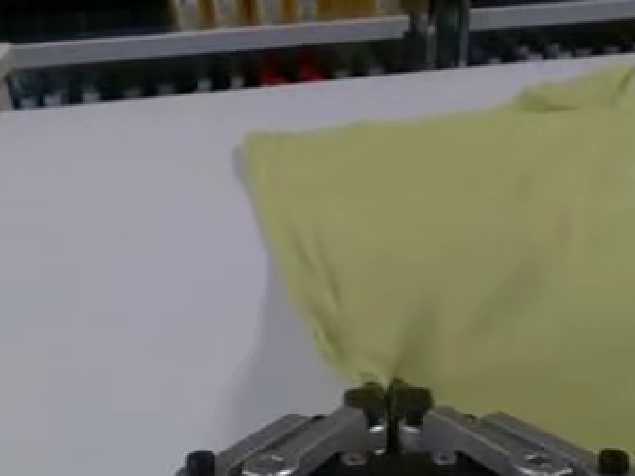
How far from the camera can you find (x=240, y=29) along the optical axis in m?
1.130

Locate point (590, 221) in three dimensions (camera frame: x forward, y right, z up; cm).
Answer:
(42.2, 18.9, 1.1)

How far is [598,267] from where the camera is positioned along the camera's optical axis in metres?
0.383

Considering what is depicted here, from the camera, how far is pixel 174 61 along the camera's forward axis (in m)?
1.319

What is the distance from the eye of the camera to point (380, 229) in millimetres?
434

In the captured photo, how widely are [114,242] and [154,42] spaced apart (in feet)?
2.522

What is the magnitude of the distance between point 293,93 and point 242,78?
2.248ft

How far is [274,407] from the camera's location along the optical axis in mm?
315

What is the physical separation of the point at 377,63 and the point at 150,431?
1.161 meters

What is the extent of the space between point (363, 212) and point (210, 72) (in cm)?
99.1

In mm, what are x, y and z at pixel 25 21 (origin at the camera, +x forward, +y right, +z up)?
(1100, -503, 373)

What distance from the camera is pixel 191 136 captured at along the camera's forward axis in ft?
1.922

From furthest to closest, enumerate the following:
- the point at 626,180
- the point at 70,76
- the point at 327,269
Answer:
the point at 70,76 > the point at 626,180 > the point at 327,269

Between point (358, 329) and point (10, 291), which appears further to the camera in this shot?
point (10, 291)

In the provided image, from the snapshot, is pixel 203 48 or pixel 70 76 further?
pixel 70 76

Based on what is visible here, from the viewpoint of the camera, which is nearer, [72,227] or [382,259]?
[382,259]

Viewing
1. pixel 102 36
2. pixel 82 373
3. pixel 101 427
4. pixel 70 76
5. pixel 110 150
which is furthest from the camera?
pixel 70 76

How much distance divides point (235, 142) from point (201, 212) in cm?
11.8

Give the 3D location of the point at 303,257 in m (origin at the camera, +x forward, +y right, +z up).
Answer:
(0.412, -0.009, -0.013)

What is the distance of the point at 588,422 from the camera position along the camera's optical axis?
290 millimetres

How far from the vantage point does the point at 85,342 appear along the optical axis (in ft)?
1.196

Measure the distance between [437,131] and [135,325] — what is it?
31.4 cm

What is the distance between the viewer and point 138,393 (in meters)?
0.329
